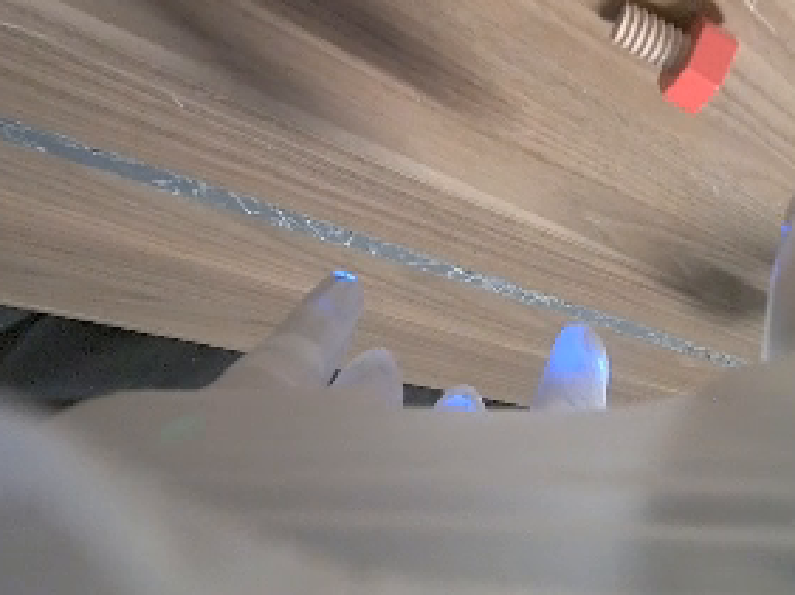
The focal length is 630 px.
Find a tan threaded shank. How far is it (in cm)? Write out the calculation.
Pixel: (649, 35)
Edges: (618, 19), (679, 55)
Size in the image = sqrt((679 - 618)**2 + (55 - 19)**2) = 71 px
Real size ~ 2.0 cm
Distance from the camera = focal length * real size / size in the image = 630 * 2.0 / 71 = 17.7 cm
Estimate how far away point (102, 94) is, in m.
0.228
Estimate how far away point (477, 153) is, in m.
0.257
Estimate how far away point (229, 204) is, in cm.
30.2
